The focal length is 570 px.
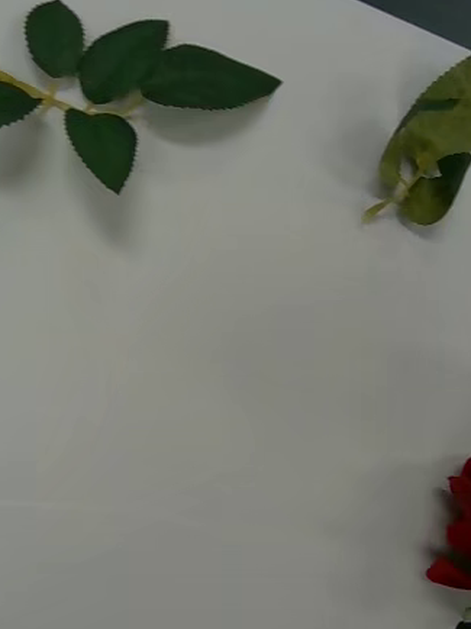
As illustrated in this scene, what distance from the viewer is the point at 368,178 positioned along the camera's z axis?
31.1 cm

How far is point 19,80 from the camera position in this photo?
27.3 centimetres

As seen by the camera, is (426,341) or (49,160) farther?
(426,341)

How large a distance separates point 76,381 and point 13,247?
2.70 inches

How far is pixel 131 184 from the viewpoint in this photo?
27.8cm

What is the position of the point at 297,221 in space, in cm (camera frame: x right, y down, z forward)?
(3.1, -4.7, 29.6)

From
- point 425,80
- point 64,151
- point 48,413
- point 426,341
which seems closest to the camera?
point 48,413

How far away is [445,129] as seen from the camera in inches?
12.36

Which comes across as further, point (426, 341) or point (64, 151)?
point (426, 341)

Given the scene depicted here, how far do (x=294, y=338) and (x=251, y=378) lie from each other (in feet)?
0.10

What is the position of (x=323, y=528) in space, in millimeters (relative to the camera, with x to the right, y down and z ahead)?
(42, 102, 266)

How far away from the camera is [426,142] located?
0.31 meters

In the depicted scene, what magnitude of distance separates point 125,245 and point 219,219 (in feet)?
0.16

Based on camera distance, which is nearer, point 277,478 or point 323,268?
point 277,478

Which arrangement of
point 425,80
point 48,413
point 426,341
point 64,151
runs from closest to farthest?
point 48,413, point 64,151, point 426,341, point 425,80

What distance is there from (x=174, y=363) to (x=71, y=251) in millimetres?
71

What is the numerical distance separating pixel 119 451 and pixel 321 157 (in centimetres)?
18.2

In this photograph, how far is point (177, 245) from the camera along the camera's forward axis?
27.7 cm

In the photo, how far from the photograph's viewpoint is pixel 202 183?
28.7 cm

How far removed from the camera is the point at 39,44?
10.78 inches

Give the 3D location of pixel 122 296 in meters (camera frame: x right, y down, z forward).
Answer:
(-0.053, -0.008, 0.265)

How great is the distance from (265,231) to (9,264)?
0.12 m

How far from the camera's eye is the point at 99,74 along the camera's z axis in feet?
0.91
